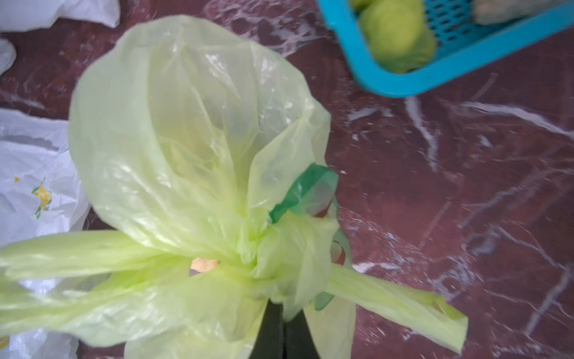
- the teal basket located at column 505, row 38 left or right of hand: right
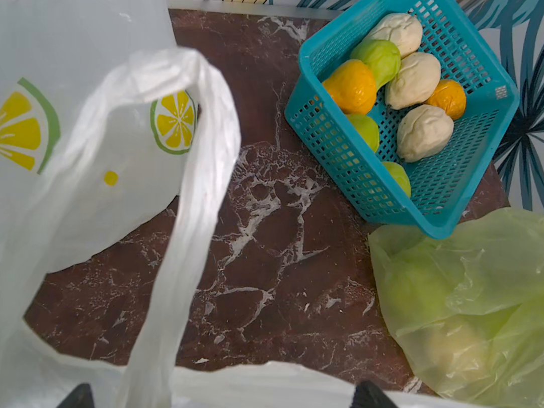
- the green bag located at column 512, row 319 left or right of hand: right
